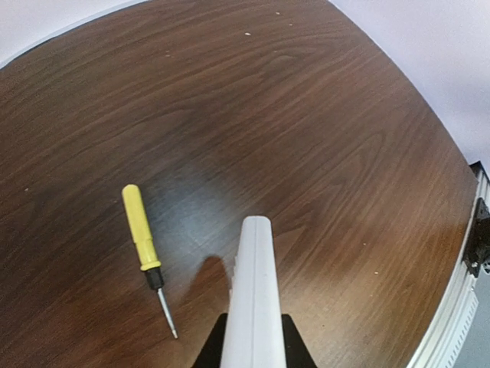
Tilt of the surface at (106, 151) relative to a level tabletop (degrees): 0
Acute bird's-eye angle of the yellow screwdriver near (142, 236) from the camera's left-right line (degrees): 70
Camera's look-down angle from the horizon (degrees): 64
